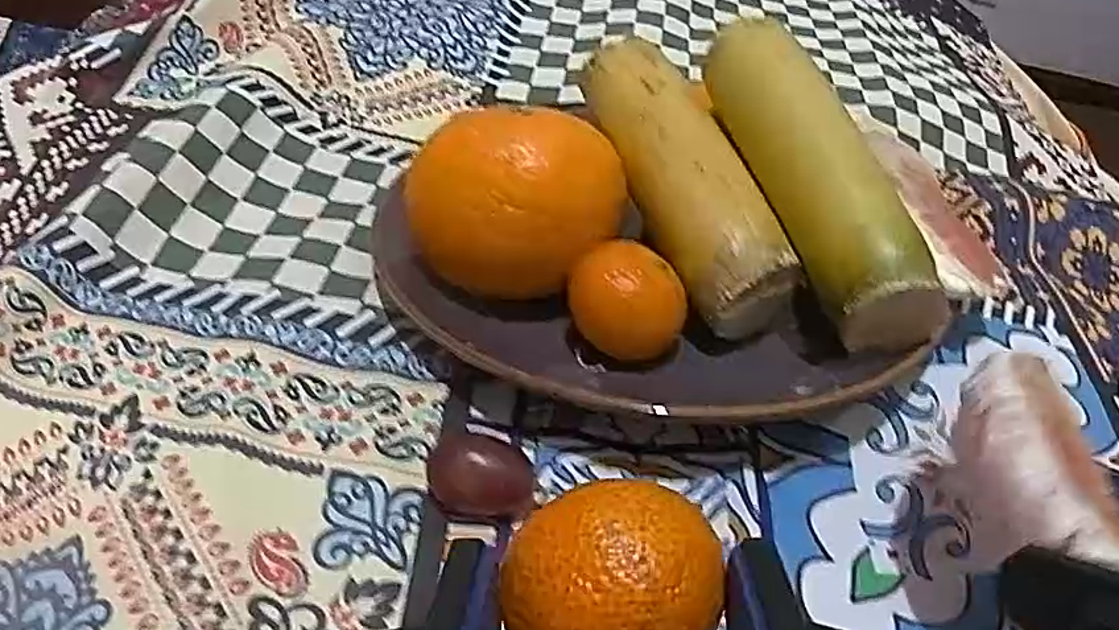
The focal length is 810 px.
Which has the larger depth value, the brown plate or the small orange at (612,581)?
=> The brown plate, it's more distant.
Wider than 100 mm? I mean the big orange at (510,194).
=> no
